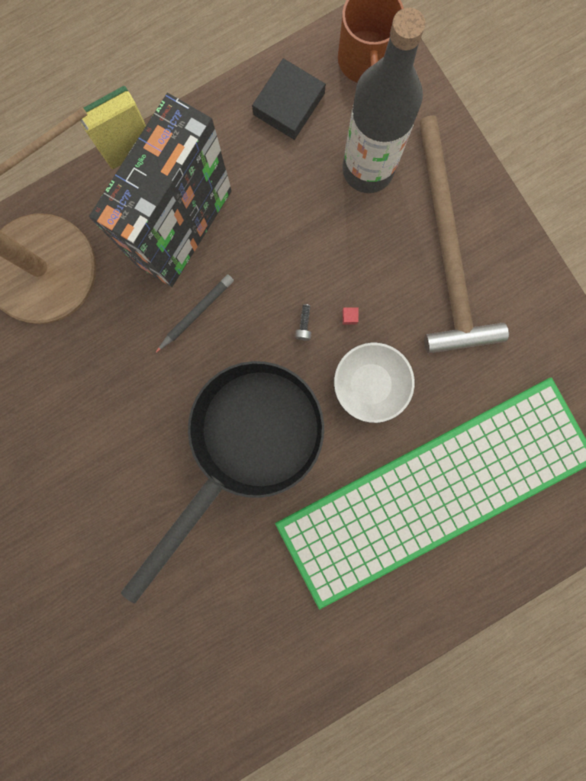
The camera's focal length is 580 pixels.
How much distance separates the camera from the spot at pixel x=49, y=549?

Estimated at 80.8 cm.

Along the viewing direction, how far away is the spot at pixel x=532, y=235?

It's 83.5 cm away.

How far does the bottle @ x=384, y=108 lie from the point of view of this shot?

The depth is 63.6 cm.

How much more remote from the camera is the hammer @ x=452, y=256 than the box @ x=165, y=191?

17.1 cm farther.

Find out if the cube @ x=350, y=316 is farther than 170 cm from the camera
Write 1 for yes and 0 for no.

0

